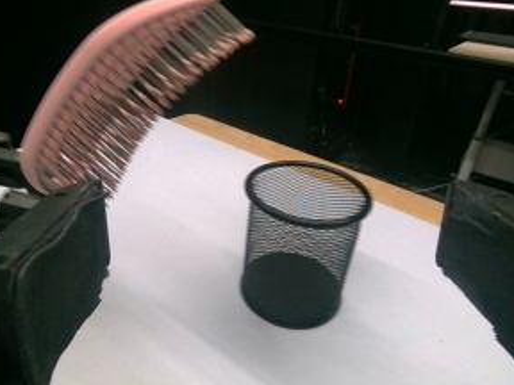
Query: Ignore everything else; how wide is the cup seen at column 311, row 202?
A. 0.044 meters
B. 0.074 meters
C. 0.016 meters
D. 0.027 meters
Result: B
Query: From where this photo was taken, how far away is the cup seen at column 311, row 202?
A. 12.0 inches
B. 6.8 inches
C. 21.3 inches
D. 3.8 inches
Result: A
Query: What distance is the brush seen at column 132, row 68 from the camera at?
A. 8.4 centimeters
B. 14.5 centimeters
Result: B
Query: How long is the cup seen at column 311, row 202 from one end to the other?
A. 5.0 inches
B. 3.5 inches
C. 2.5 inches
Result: A
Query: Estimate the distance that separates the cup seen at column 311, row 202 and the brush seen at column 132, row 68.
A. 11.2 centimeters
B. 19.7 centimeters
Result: B
